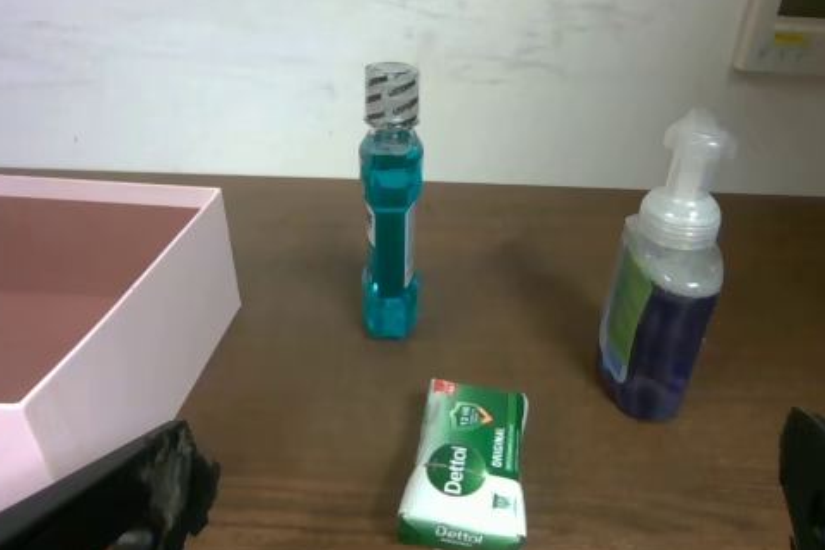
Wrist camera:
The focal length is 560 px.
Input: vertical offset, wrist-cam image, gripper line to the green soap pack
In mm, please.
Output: Offset is 133 millimetres down.
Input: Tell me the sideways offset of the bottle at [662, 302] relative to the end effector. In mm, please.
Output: 103 millimetres to the right, more or less.
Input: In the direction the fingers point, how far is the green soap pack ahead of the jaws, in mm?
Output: 102 millimetres ahead.
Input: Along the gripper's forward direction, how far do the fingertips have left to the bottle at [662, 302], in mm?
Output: Approximately 188 millimetres.
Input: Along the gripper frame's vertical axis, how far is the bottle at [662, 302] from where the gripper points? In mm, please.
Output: You'd move 80 millimetres down.
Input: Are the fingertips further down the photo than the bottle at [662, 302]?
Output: Yes.
